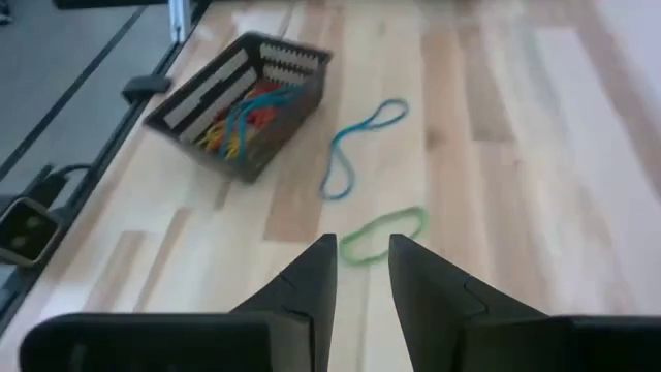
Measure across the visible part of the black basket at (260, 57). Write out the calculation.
Physical size ≈ 11.3 cm
Edge pixels: (208, 63), (292, 135)
Apparent size = √((292 - 208)² + (135 - 63)²) = 111 px
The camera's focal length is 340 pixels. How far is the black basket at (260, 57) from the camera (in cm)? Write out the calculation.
Depth = focal length × physical size / apparent size = 340 × 11.3 / 111 = 34.6 cm
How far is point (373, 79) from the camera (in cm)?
37.6
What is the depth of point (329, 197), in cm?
29.2
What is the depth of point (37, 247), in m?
0.273
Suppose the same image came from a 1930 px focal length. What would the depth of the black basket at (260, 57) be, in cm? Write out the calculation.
Depth = focal length × physical size / apparent size = 1930 × 11.3 / 111 = 196.5 cm
